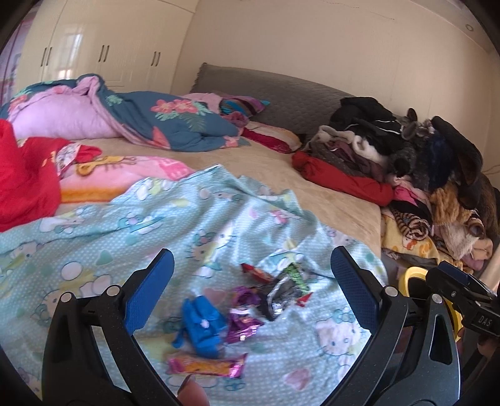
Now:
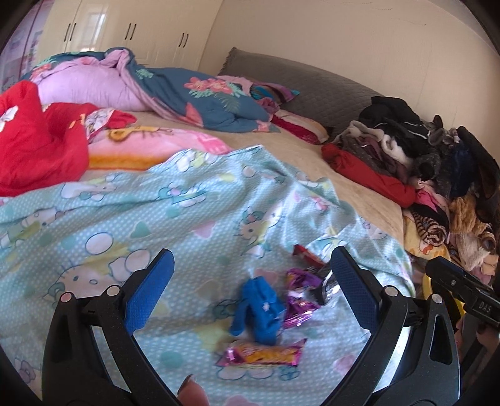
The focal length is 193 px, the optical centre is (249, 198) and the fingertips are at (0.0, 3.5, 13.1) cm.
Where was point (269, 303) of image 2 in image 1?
[208, 320]
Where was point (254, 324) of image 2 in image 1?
[192, 339]
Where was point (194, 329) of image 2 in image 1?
[143, 342]
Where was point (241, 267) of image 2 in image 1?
[185, 287]
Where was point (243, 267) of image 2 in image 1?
[187, 287]
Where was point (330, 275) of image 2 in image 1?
[275, 292]
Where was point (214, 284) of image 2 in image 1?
[163, 303]
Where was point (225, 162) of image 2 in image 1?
[179, 188]
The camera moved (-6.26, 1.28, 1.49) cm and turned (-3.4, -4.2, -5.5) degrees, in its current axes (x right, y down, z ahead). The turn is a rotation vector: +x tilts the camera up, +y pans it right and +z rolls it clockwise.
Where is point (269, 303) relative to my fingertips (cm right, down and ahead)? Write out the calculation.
Match in image 1: (208, 320)
Lens distortion: too large to triangulate
Depth by eye ≈ 16.9 cm
Right of the camera ≈ 2.0 cm
Down from the camera ≈ 10.3 cm
From the fingertips = (right, down, depth) - fingertips = (2.0, 10.3, 16.9) - (0.0, 3.5, 13.1) = (2.0, 6.8, 3.8) cm
Would the fingertips close on that exact spot? no
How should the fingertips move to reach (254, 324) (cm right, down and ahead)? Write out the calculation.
Match in image 1: (192, 339)
Lens distortion: too large to triangulate
Depth by eye ≈ 14.6 cm
Right of the camera ≈ 0.4 cm
Down from the camera ≈ 11.3 cm
From the fingertips = (right, down, depth) - fingertips = (0.4, 11.3, 14.6) - (0.0, 3.5, 13.1) = (0.4, 7.8, 1.5) cm
Would the fingertips close on that exact spot? no
